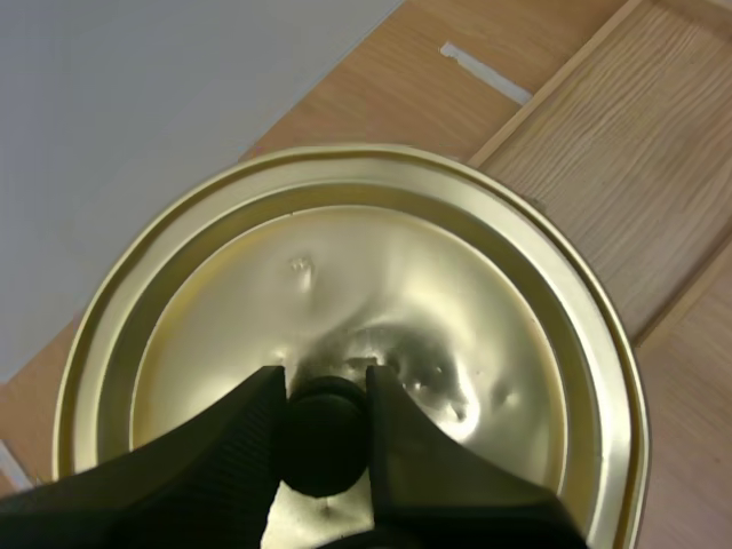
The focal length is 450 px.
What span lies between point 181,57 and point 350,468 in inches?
15.95

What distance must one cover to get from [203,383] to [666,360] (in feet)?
0.870

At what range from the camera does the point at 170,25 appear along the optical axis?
40.4 centimetres

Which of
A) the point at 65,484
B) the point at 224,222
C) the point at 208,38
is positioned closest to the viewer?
the point at 65,484

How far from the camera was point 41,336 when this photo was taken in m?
0.332

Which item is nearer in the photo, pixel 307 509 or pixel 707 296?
pixel 307 509

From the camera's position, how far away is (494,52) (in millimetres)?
347

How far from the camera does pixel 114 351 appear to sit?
0.141m

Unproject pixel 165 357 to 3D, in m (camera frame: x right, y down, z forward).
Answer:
(-0.070, 0.028, 0.149)

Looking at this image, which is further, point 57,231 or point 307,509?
point 57,231

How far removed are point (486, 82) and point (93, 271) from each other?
13.29 inches

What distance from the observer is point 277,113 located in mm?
358

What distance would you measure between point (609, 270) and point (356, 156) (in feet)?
0.700

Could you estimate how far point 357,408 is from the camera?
0.371 feet

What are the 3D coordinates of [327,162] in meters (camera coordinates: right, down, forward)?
(-0.015, -0.035, 0.140)

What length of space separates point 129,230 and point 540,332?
32.7cm

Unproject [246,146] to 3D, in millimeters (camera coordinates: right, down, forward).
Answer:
(-102, -101, 354)

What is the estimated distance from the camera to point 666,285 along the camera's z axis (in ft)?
0.898

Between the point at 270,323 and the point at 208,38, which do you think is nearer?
the point at 270,323

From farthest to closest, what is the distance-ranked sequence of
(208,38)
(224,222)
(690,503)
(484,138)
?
(208,38) > (484,138) > (690,503) > (224,222)

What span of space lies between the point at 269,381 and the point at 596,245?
248 mm

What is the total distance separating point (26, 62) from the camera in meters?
0.415

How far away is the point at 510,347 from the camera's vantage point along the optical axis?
0.138m
